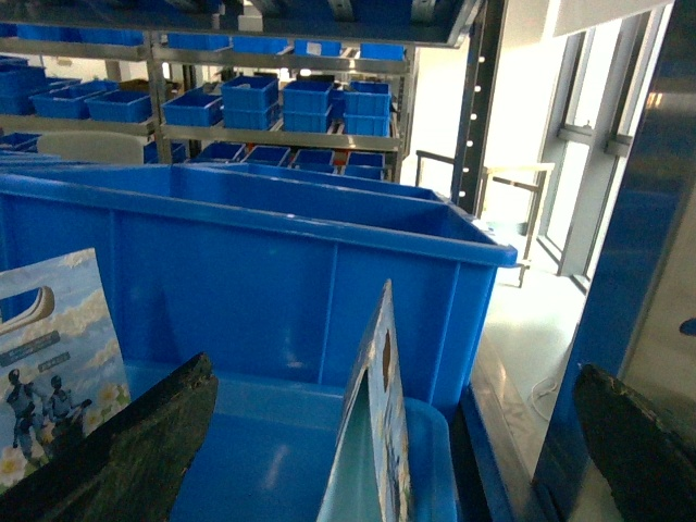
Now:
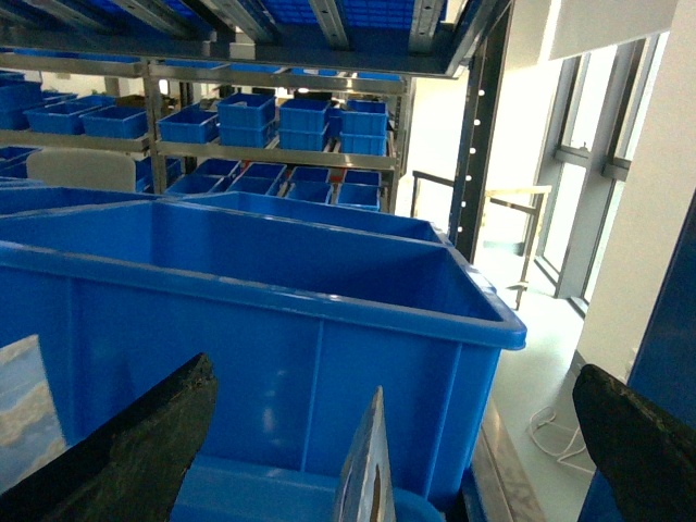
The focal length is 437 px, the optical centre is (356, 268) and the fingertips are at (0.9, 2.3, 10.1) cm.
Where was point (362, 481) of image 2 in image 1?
[373, 340]
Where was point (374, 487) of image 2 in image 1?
[385, 347]
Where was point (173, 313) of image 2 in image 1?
[202, 242]
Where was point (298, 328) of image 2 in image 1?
[315, 253]
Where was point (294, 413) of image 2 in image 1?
[311, 333]
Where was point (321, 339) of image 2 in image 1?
[335, 262]
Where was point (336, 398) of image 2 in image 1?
[349, 318]
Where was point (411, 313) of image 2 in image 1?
[415, 236]
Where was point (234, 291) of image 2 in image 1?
[257, 220]
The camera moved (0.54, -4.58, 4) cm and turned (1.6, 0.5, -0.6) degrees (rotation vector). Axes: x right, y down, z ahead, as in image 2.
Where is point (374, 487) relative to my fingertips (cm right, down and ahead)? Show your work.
In image 1: (385, 347)
Lens distortion: small
With the camera's turn undone = (385, 347) rotated by (-1.6, -0.5, 0.6) degrees = (380, 360)
Shift in y = 360 − 487 = -127 px
Pixels from centre = 360 − 268 = 92 px
Depth = (focal length × move down − pixels from centre × move ahead) ÷ shift = (437 × (-4.58) − 92 × 4) ÷ (-127) = (-2001.46 − 368) ÷ (-127) = -2369.46 ÷ (-127) = 18.7 cm
Right of the camera = (x − centre x) × depth ÷ focal length = (374 − 356) × 18.7 ÷ 437 = 0.8 cm
Down from the camera = (y − centre y) × depth ÷ focal length = (487 − 268) × 18.7 ÷ 437 = 9.4 cm
Offset = (right, down, depth) − fingertips = (0.8, 9.4, 18.7) − (0.9, 2.3, 10.1) = (-0.1, 7.1, 8.6) cm
Is that point where the fingertips would close? no
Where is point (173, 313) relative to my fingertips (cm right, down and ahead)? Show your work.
In image 1: (202, 242)
Lens distortion: small
With the camera's turn undone = (202, 242) rotated by (-1.6, -0.5, 0.6) degrees = (198, 253)
Shift in y = 253 − 313 = -60 px
Pixels from centre = 253 − 268 = -15 px
Depth = (focal length × move down − pixels from centre × move ahead) ÷ shift = (437 × (-4.58) − (-15) × 4) ÷ (-60) = (-2001.46 − (-60)) ÷ (-60) = -1941.46 ÷ (-60) = 32.4 cm
Right of the camera = (x − centre x) × depth ÷ focal length = (173 − 356) × 32.4 ÷ 437 = -13.6 cm
Down from the camera = (y − centre y) × depth ÷ focal length = (313 − 268) × 32.4 ÷ 437 = 3.3 cm
Offset = (right, down, depth) − fingertips = (-13.6, 3.3, 32.4) − (0.9, 2.3, 10.1) = (-14.5, 1.0, 22.3) cm
Is that point where the fingertips would close? no
